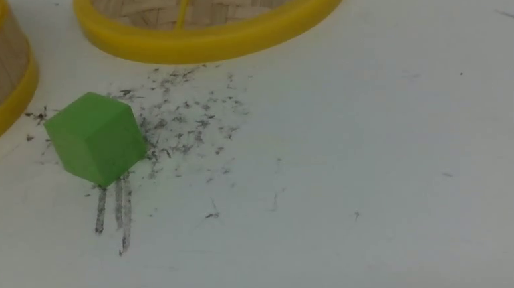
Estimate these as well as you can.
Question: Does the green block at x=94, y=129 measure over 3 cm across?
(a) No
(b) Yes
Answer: b

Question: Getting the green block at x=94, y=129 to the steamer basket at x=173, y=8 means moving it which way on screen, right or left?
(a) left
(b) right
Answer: b

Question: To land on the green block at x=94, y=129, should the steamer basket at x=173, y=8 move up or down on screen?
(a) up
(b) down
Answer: b

